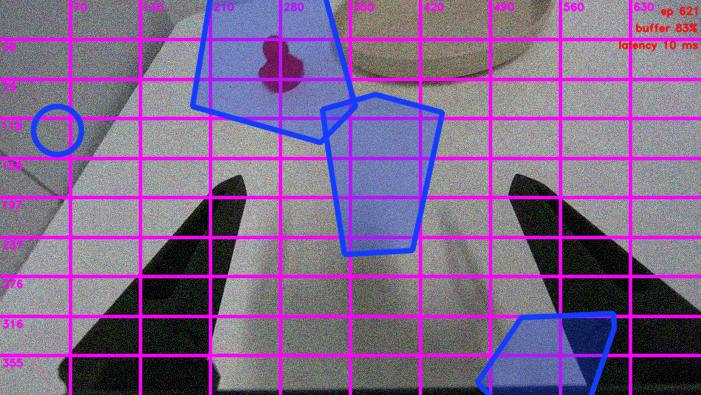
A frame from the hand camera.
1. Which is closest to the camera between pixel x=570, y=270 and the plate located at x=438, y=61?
Pixel x=570, y=270.
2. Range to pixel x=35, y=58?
About 30.3 centimetres.
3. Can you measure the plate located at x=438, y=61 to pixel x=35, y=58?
About 34.4 centimetres.
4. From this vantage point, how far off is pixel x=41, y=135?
About 29.5 centimetres.
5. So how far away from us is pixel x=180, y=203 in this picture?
About 27.3 centimetres.
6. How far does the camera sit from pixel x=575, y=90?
About 27.4 centimetres.
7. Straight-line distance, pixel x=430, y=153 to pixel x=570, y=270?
About 17.8 centimetres.
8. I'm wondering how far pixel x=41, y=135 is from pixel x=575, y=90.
About 43.9 centimetres.
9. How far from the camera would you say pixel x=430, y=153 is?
About 25.9 centimetres.
